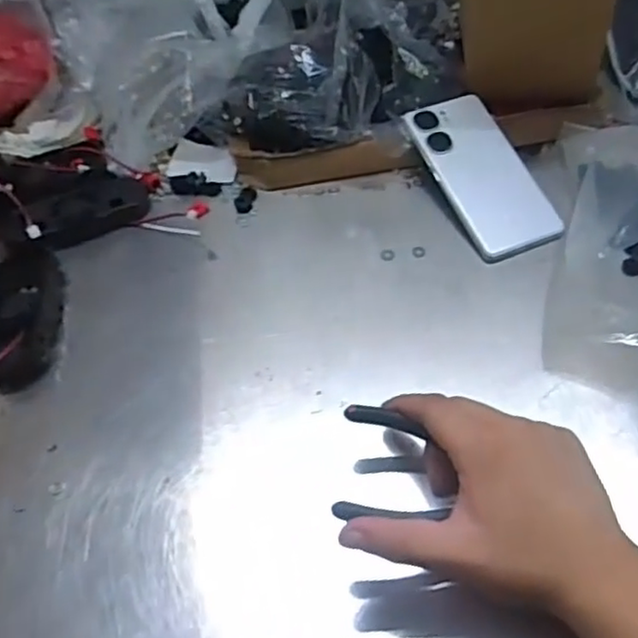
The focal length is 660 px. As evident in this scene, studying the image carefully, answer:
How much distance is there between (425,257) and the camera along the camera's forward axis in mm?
527

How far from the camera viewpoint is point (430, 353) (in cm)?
46.9

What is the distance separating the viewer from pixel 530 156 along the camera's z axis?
601 mm

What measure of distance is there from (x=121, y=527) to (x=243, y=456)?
0.079 m

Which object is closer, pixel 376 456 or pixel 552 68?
pixel 376 456

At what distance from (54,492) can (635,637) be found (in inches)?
13.21

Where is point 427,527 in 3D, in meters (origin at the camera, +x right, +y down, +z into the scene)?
(0.055, 0.103, 0.337)

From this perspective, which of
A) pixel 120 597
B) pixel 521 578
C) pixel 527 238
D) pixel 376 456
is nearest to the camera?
pixel 521 578

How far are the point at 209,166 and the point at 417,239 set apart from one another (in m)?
0.209

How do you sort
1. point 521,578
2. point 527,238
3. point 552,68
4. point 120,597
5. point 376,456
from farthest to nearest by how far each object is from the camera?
point 552,68, point 527,238, point 376,456, point 120,597, point 521,578

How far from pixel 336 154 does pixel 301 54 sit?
12.2 centimetres

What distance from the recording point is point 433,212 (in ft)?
1.839

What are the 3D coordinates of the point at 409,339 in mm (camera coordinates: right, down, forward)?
(66, 14, 477)

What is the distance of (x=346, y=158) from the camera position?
0.576 m

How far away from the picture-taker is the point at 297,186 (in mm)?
596

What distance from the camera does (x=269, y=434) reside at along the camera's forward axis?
447 millimetres

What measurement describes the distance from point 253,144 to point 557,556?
45.0 centimetres

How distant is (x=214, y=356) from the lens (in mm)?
486

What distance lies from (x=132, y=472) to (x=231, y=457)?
0.198 feet

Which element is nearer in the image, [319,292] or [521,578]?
[521,578]

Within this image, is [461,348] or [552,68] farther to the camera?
[552,68]

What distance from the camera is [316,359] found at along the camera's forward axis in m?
0.476

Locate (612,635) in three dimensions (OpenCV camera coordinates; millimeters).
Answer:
(134, 143, 301)
